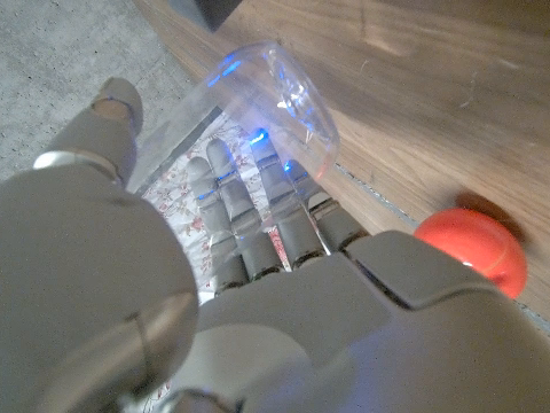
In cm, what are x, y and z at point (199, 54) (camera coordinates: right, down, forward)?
(-14.3, -26.3, 48.4)

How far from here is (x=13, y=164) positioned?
68.6 cm

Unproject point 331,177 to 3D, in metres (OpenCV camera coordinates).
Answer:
(0.081, -0.039, 0.379)

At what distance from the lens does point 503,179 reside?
137mm

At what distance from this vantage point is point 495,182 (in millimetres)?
143

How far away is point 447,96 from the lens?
127mm

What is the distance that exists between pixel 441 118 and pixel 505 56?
44 millimetres

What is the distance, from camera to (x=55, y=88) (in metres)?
0.657

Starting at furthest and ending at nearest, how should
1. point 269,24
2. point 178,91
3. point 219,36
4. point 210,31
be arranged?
point 178,91 > point 219,36 > point 269,24 > point 210,31

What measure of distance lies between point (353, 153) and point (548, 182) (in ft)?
0.499

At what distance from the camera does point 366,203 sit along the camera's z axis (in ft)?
1.131

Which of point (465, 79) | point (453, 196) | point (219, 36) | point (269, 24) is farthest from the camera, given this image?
point (219, 36)

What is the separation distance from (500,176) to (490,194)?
18mm

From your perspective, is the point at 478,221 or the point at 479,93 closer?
the point at 479,93

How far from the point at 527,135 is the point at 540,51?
35 millimetres

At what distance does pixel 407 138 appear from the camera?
175 millimetres

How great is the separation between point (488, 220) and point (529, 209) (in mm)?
18

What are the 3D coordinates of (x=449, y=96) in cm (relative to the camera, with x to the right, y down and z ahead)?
(8.2, -4.7, 12.6)

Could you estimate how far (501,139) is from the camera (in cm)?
12.2

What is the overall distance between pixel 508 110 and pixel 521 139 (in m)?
0.014

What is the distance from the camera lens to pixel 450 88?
0.123 metres

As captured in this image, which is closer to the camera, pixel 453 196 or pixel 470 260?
pixel 470 260

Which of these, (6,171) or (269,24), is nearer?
(269,24)
